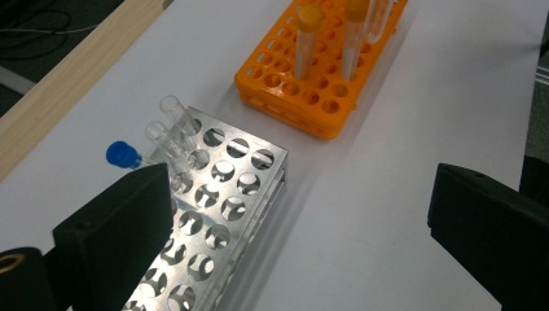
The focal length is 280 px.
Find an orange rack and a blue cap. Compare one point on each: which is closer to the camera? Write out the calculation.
Orange rack: at (311, 103), depth ≈ 29.7 cm
Blue cap: at (124, 158), depth ≈ 18.0 cm
Comparison: 18.0 < 29.7
Answer: blue cap
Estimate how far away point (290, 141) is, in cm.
31.9
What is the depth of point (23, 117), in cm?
36.6
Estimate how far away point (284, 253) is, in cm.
26.9
